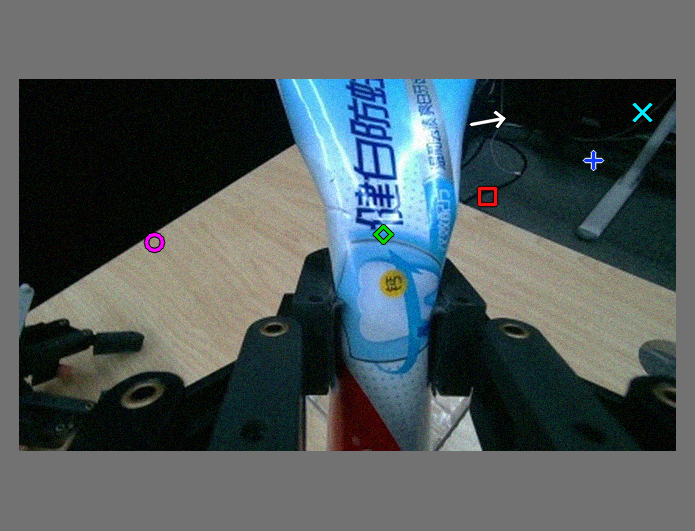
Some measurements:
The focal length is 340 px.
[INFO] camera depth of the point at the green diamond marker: 8.0 centimeters.
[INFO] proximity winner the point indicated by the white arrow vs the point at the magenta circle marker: The point at the magenta circle marker.
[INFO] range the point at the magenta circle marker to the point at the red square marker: 130.2 centimeters.
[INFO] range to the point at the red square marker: 140.3 centimeters.
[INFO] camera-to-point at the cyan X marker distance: 143.1 centimeters.
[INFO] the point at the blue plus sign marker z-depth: 148.9 centimeters.
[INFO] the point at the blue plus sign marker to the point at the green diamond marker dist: 183.9 centimeters.
